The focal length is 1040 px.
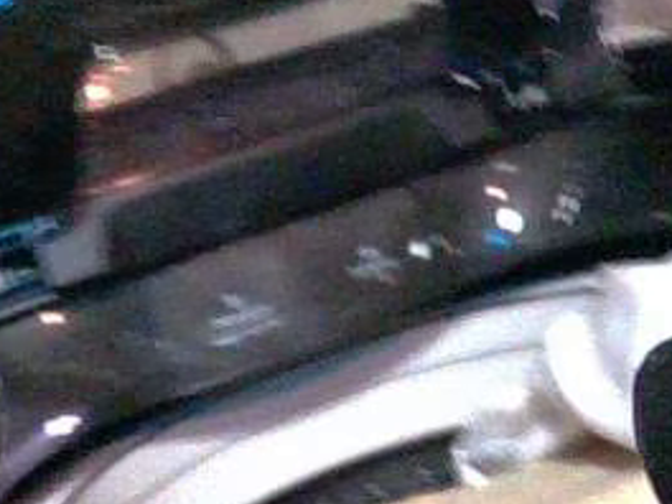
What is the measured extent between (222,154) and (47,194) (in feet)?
0.343

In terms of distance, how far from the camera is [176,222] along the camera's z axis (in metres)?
0.594

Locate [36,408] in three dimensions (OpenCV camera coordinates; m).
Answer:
(-0.167, 0.088, 0.564)

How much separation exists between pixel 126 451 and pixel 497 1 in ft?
1.150

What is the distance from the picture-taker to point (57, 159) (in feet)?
1.837

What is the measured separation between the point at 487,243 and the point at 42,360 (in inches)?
11.09

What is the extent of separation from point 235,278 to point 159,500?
145 mm

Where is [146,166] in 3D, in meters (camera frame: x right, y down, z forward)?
(-0.110, -0.049, 0.592)

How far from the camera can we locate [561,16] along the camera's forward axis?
65.3cm

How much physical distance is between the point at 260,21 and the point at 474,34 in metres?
0.138

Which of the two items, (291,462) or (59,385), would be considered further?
(291,462)

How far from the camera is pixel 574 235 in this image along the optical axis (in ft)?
2.163

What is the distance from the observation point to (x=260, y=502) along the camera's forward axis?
68.3 cm

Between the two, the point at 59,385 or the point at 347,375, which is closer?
the point at 59,385

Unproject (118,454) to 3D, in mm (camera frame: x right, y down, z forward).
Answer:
(-129, 120, 601)

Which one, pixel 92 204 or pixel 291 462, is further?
pixel 291 462

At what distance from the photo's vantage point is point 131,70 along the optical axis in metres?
0.562

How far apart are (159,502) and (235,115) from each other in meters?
0.240

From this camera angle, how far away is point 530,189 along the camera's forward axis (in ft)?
2.155

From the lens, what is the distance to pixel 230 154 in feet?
1.976

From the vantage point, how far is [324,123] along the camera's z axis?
2.025ft
